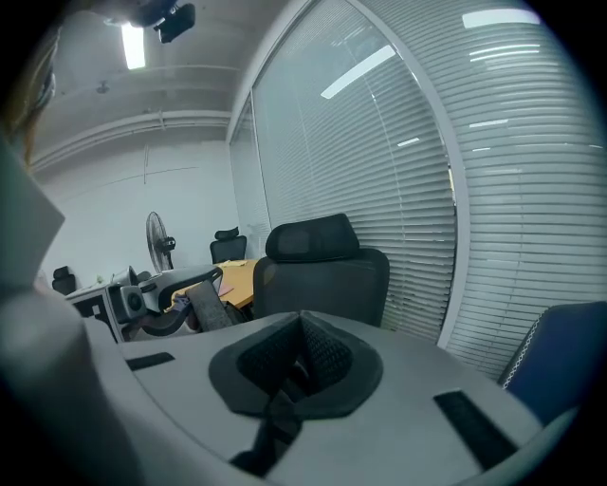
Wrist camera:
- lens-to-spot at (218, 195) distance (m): 1.83
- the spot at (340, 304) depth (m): 0.43
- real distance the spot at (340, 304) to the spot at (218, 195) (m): 2.12
